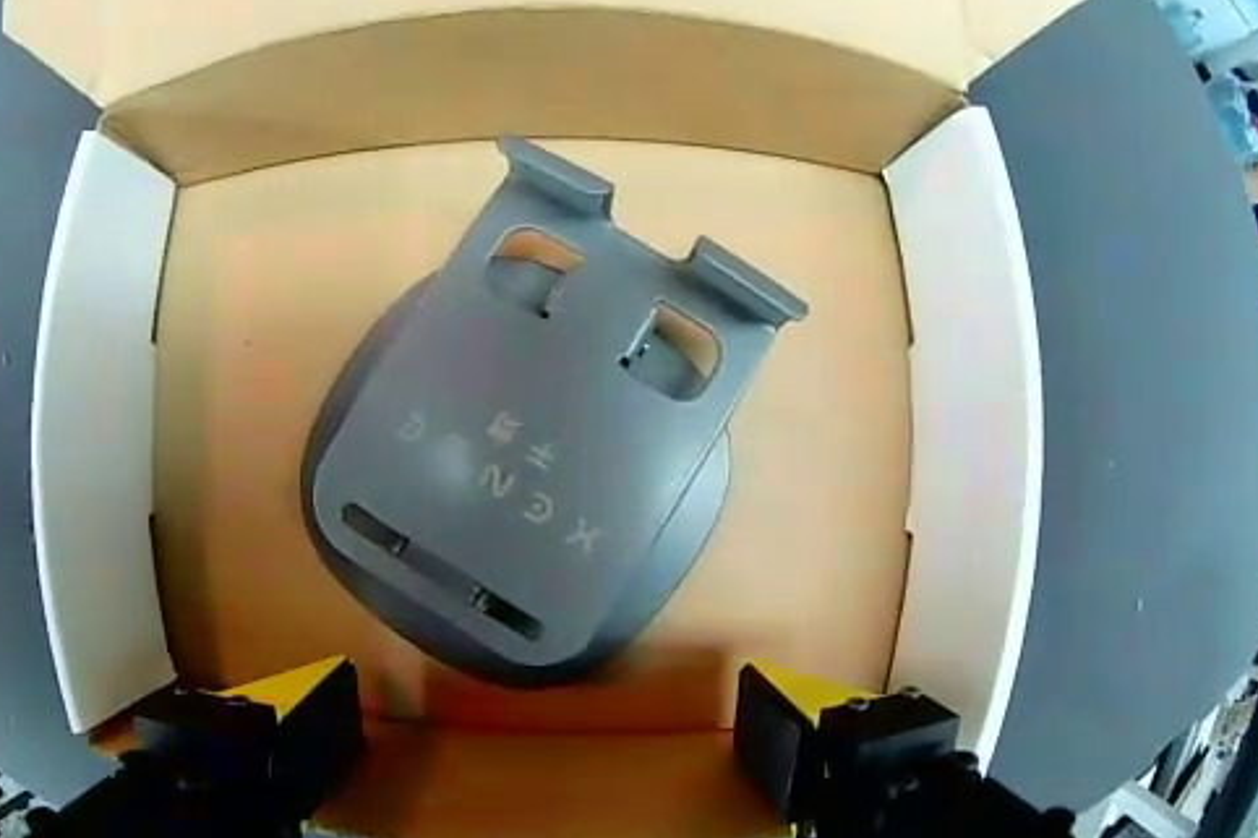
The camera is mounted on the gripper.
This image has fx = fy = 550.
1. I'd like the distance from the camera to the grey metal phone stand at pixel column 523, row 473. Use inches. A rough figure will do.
Approximately 4 inches.
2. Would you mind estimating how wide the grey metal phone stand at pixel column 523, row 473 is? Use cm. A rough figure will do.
Approximately 8 centimeters.
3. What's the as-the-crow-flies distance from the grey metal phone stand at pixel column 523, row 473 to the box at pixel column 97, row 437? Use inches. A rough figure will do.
Approximately 4 inches.
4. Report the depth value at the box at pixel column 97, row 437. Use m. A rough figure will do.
Approximately 0.09 meters.
